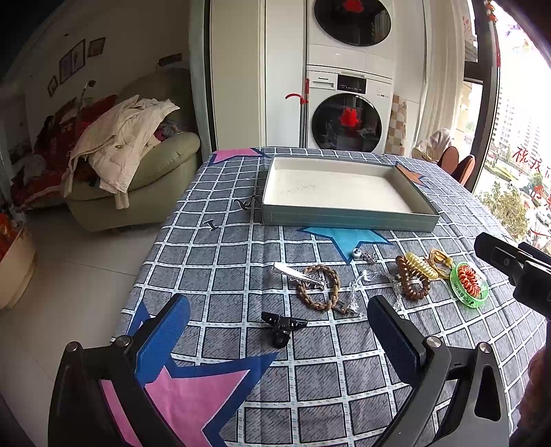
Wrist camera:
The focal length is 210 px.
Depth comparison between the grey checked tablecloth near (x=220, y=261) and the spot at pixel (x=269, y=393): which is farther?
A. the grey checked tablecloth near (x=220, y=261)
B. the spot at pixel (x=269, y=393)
A
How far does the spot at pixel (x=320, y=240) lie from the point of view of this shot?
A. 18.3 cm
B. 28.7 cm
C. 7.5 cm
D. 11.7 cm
B
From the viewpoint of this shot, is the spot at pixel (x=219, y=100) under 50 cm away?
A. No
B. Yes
A
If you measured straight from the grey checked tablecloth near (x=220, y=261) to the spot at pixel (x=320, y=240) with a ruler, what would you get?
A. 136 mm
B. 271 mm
A
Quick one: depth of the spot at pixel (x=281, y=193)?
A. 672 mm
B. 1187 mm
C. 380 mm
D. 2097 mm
C
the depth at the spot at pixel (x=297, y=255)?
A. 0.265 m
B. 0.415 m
A
